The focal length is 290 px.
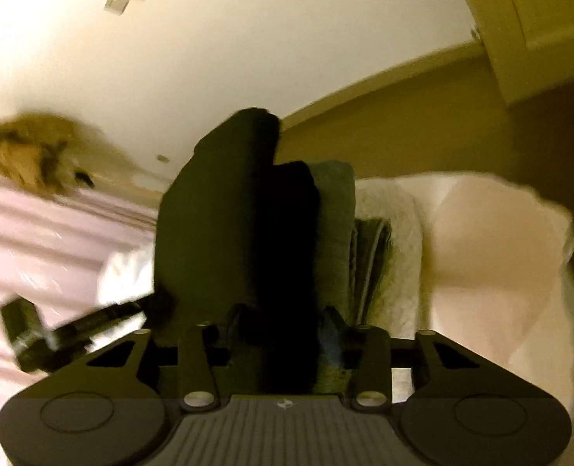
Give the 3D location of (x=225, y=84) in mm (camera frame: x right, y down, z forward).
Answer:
(-273, -668, 1169)

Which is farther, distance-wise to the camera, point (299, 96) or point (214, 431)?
point (299, 96)

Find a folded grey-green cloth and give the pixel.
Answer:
(335, 226)

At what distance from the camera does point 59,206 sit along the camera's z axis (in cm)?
138.7

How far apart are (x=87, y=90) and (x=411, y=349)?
1.673 metres

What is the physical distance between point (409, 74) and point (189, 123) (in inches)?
44.02

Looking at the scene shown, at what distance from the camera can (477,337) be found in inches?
6.86

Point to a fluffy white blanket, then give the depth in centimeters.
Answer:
[483, 265], 18.8 centimeters

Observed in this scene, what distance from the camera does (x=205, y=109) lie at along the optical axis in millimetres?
1337

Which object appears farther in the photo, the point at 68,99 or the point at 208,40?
the point at 68,99

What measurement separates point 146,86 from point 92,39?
38.7cm

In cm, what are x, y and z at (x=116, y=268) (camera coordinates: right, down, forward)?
(-61.5, 12.1, 91.4)

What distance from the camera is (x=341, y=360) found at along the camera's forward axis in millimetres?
88

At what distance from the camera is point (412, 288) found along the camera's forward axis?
209 millimetres

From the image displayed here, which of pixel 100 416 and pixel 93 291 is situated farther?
pixel 93 291

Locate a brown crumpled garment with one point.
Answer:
(28, 160)

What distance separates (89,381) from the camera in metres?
0.052

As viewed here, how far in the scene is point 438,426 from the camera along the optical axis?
43mm

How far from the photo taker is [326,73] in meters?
1.069

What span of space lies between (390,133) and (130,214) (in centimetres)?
162.2
